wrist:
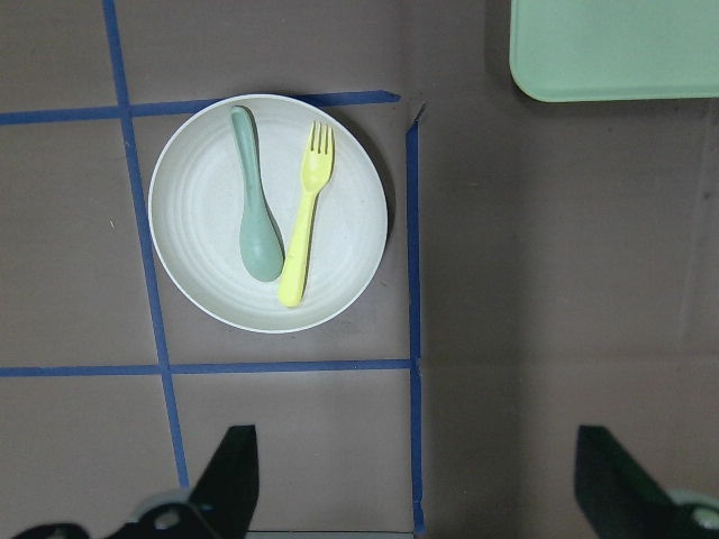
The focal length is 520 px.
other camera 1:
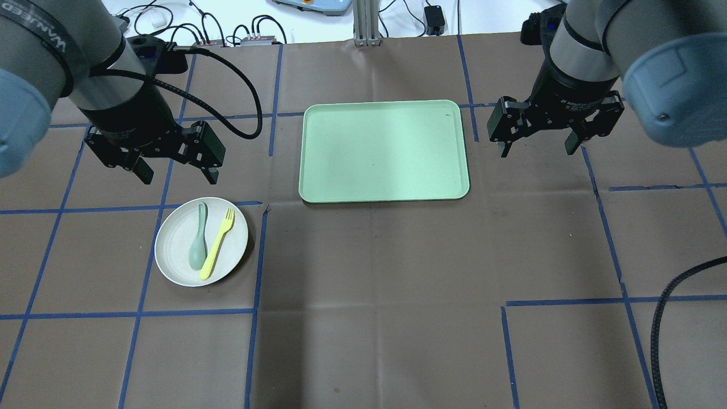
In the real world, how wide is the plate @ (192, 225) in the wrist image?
20.1 centimetres
